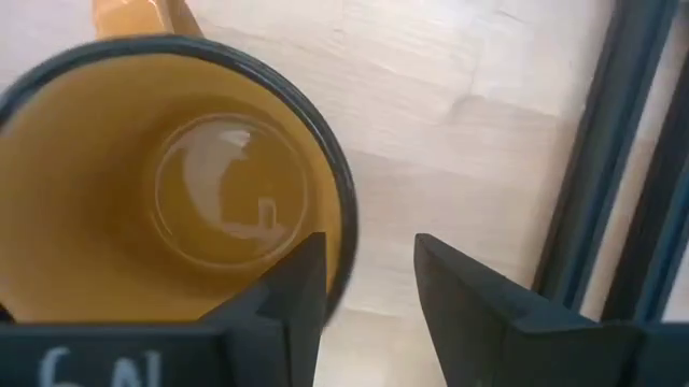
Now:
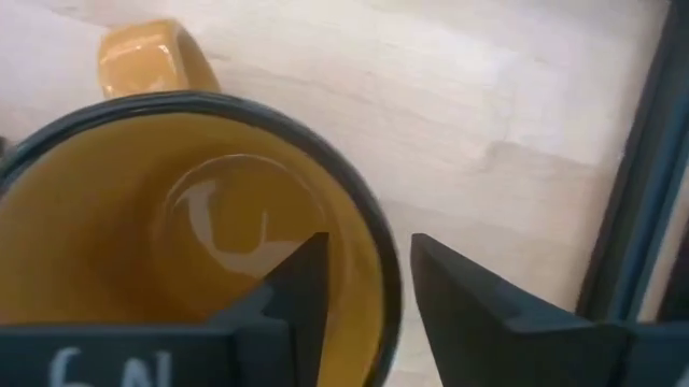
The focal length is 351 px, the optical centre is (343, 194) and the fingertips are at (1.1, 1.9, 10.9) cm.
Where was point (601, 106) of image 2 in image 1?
[563, 57]
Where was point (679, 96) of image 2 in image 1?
[636, 44]
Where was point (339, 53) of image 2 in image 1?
[308, 11]
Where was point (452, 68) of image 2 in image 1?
[418, 24]
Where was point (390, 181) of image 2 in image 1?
[359, 134]
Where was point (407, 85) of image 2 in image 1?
[374, 41]
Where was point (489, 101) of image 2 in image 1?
[454, 55]
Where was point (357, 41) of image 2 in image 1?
[325, 0]
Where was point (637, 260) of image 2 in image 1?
[595, 207]
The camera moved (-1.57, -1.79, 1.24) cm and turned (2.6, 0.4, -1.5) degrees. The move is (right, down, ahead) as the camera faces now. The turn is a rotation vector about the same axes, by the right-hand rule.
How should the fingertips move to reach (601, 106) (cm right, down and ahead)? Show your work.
Same point in image 1: (563, 57)
Lens distortion: small
With the camera's turn undone = (563, 57) rotated by (-2.6, -0.4, 1.5) degrees = (559, 81)
Parallax in x = 559 − 601 = -42 px
Pixels from centre = 559 − 343 = 216 px
Depth = (focal length × move right − pixels from centre × move ahead) ÷ parallax = (351 × (-1.57) − 216 × 1.24) ÷ (-42) = (-551.07 − 267.84) ÷ (-42) = -818.91 ÷ (-42) = 19.5 cm
Right of the camera ≈ 14.5 cm
Down from the camera ≈ -4.9 cm
Offset = (right, down, depth) − fingertips = (14.5, -4.9, 19.5) − (1.1, 1.9, 10.9) = (13.4, -6.8, 8.6) cm
Is that point where the fingertips would close? no
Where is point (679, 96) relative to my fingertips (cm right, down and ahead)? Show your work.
Same point in image 1: (636, 44)
Lens distortion: small
With the camera's turn undone = (636, 44) rotated by (-2.6, -0.4, 1.5) degrees = (630, 71)
Parallax in x = 630 − 679 = -49 px
Pixels from centre = 630 − 343 = 287 px
Depth = (focal length × move right − pixels from centre × move ahead) ÷ parallax = (351 × (-1.57) − 287 × 1.24) ÷ (-49) = (-551.07 − 355.88) ÷ (-49) = -906.95 ÷ (-49) = 18.5 cm
Right of the camera ≈ 18.0 cm
Down from the camera ≈ -5.2 cm
Offset = (right, down, depth) − fingertips = (18.0, -5.2, 18.5) − (1.1, 1.9, 10.9) = (16.9, -7.1, 7.6) cm
Is that point where the fingertips would close? no
